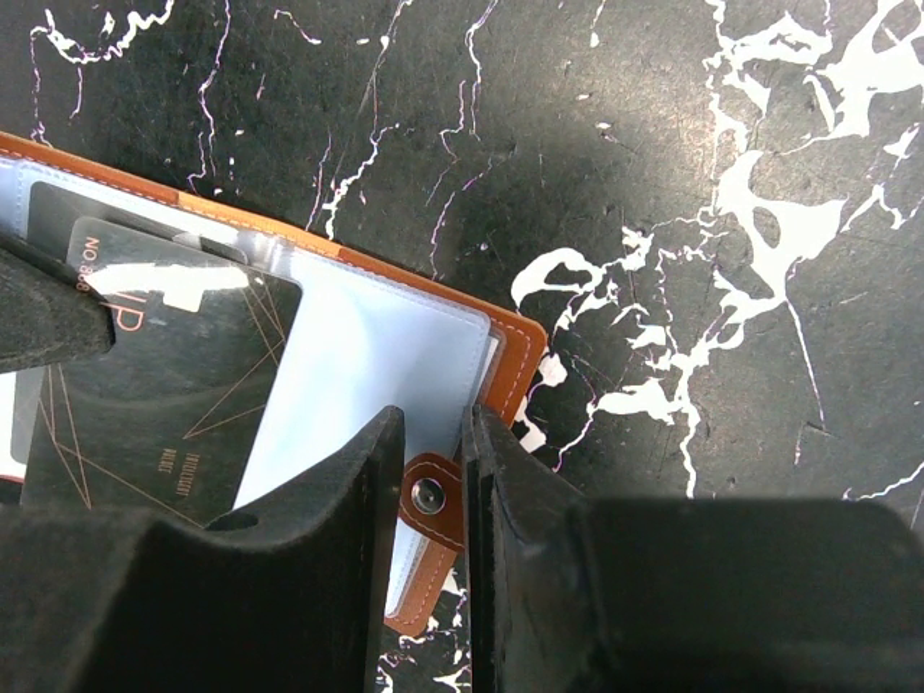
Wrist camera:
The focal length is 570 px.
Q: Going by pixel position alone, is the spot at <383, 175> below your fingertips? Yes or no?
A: No.
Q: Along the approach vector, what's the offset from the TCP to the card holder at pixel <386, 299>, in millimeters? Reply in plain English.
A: Ignoring sideways offset, the card holder at pixel <386, 299> is ahead of the fingertips along the approach axis by 21 mm.
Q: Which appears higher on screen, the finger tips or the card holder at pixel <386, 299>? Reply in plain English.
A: The card holder at pixel <386, 299> is higher in the camera image.
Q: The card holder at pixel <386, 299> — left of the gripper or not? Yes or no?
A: Yes
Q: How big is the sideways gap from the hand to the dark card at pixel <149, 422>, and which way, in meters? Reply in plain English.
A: The left-right offset of the dark card at pixel <149, 422> with respect to the end effector is 0.077 m left.
